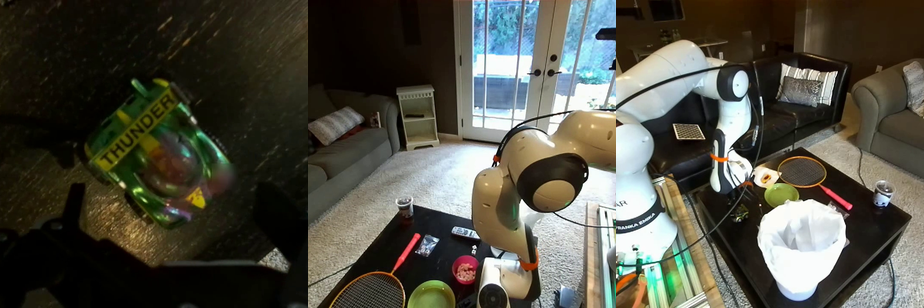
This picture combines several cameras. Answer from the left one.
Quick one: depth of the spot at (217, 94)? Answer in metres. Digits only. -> 0.194
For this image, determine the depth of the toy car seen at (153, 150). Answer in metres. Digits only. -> 0.142
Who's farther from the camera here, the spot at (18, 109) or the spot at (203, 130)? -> spot at (203, 130)
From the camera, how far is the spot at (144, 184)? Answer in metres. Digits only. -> 0.150
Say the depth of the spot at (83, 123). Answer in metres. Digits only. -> 0.178
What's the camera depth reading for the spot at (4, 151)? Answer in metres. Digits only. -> 0.171
